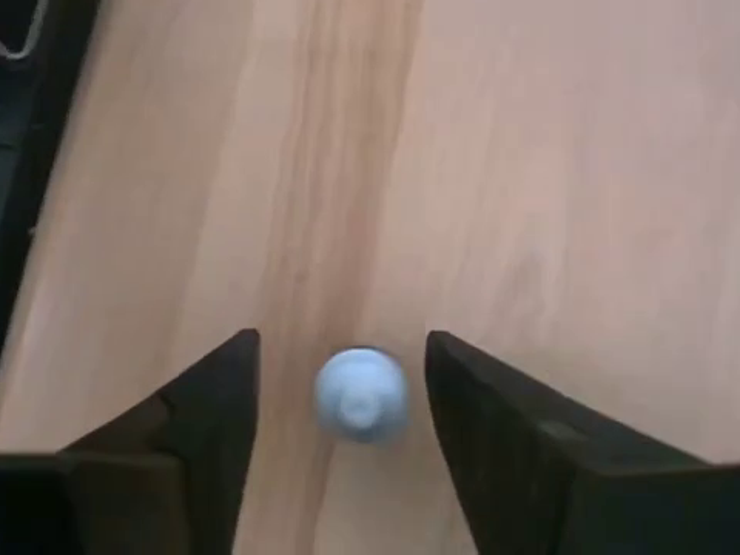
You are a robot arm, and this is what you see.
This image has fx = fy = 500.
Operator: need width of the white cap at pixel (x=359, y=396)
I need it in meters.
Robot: 0.018 meters
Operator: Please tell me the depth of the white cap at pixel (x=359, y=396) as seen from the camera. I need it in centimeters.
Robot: 9.1 centimeters
